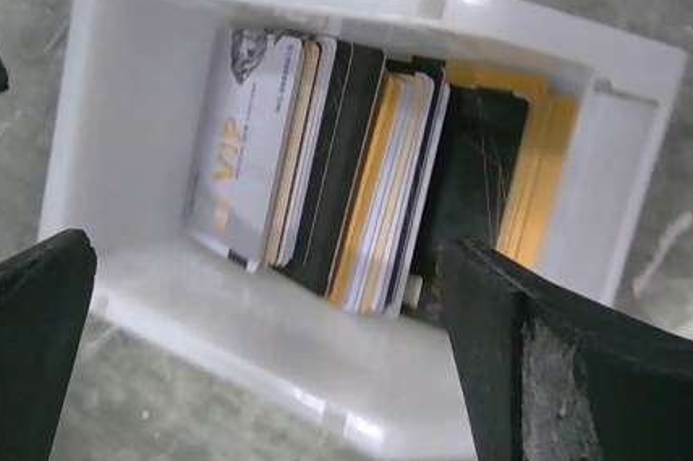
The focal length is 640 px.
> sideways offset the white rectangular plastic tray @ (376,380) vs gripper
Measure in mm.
right by 29 mm
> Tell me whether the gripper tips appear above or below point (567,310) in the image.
above
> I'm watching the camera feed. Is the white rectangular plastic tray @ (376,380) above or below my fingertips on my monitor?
below
